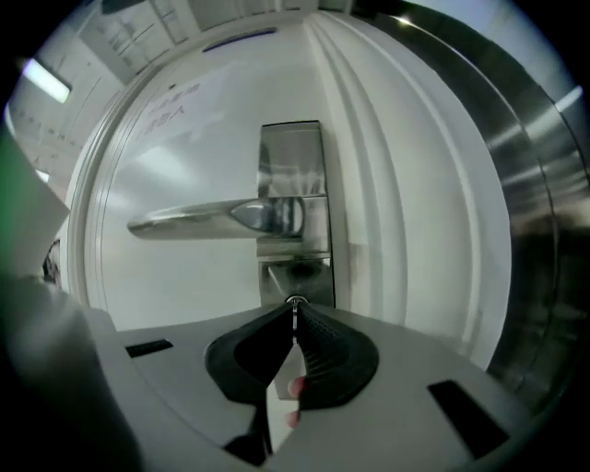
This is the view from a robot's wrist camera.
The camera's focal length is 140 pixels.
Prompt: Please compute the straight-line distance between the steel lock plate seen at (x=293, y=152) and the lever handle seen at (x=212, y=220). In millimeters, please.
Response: Around 106 millimeters.

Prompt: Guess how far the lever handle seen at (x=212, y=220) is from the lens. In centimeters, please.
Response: Close to 6.3 centimeters.

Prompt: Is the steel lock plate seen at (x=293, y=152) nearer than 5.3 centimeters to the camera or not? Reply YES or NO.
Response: NO

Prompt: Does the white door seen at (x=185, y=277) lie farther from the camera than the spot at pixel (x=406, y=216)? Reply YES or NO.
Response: YES

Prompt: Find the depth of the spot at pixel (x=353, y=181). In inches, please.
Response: Close to 4.2 inches.

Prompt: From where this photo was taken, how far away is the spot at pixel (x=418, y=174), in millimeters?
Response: 83 millimeters or so.

